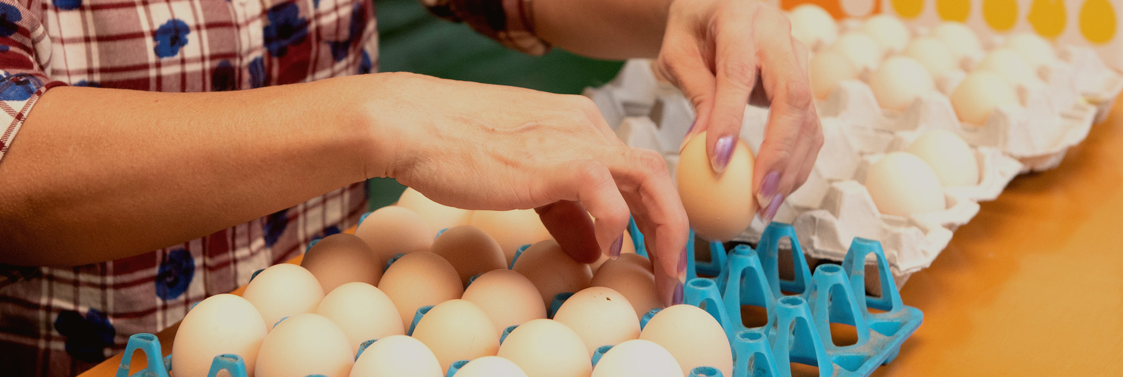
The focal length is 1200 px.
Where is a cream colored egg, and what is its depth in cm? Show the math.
Position in the image: (716, 191)
Edges: (699, 134), (730, 239)
Size in pixels = sqrt((730 - 699)**2 + (239 - 134)**2) = 109 px
Physical size ~ 6.0 cm
Distance from the camera = focal length * physical size / size in pixels = 1200 * 6.0 / 109 = 66.1 cm
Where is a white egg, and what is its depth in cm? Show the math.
Position in the image: (362, 312)
Edges: (323, 298), (405, 329)
Size in pixels = sqrt((405 - 323)**2 + (329 - 298)**2) = 88 px
Physical size ~ 4.2 cm
Distance from the camera = focal length * physical size / size in pixels = 1200 * 4.2 / 88 = 57.3 cm
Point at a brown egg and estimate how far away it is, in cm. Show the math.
Position in the image: (343, 262)
Edges: (302, 259), (383, 265)
Size in pixels = sqrt((383 - 302)**2 + (265 - 259)**2) = 81 px
Physical size ~ 4.3 cm
Distance from the camera = focal length * physical size / size in pixels = 1200 * 4.3 / 81 = 63.7 cm
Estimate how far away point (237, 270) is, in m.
0.816
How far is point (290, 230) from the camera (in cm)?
87.0
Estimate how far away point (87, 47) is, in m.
0.712
